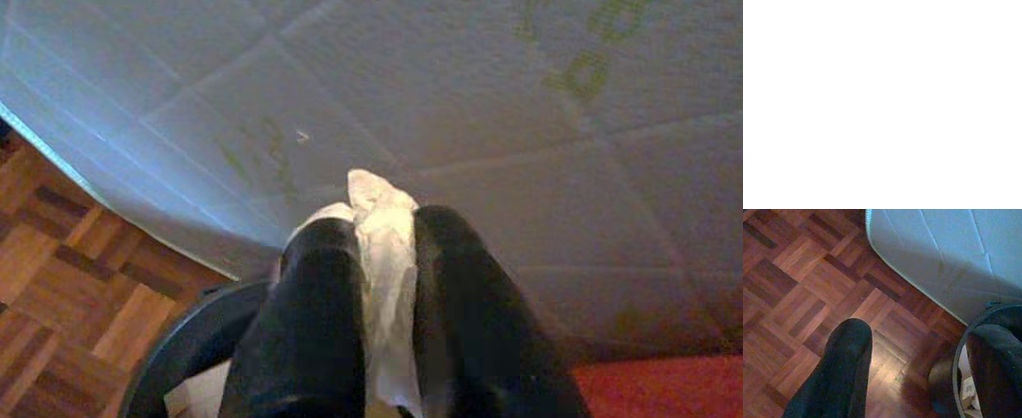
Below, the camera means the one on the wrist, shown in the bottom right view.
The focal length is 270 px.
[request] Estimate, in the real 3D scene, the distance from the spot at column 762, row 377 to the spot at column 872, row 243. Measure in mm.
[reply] 439 millimeters
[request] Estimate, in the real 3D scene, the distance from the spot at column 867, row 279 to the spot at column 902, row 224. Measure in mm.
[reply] 224 millimeters
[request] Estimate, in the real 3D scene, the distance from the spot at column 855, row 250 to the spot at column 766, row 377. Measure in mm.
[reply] 413 millimeters
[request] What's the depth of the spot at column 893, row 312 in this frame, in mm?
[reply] 742 millimeters
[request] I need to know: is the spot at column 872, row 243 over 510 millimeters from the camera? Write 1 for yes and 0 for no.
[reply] 1
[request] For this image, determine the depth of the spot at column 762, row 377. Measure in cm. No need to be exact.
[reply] 66 centimeters
